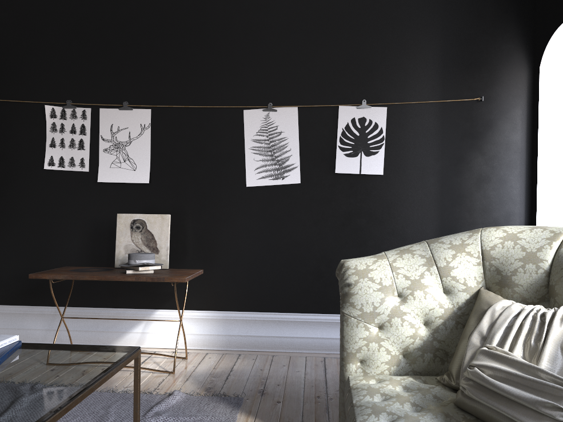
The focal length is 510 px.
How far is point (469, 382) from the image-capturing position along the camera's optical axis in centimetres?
184

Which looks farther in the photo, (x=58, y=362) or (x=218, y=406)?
(x=218, y=406)

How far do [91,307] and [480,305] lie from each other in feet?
11.1

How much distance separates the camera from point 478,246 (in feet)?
7.95

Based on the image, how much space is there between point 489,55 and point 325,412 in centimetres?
315

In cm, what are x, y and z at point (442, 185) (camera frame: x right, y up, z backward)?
(135, 22, -424)

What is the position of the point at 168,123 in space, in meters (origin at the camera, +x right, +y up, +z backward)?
(-0.98, 0.76, -4.40)

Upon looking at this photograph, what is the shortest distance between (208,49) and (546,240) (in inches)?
125

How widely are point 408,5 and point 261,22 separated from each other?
1.25 metres

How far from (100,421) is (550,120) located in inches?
155

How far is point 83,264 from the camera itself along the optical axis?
4.44 m

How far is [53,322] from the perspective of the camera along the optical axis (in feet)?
14.5

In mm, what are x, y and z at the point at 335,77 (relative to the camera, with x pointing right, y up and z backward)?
(460, 1127, -4308)

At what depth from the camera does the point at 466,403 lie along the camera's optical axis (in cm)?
181

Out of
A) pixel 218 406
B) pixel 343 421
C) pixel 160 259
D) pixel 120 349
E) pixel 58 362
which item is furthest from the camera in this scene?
pixel 160 259

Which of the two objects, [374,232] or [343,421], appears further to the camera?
[374,232]

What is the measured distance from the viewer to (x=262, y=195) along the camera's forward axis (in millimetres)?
4343

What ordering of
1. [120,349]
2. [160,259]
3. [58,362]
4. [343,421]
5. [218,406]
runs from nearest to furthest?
[58,362] → [120,349] → [343,421] → [218,406] → [160,259]

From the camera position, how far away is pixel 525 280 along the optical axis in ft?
7.35

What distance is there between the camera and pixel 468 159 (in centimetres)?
423

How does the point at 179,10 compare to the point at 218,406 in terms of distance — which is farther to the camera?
the point at 179,10

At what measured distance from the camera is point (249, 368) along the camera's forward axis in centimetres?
381

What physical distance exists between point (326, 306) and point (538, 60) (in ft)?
8.75
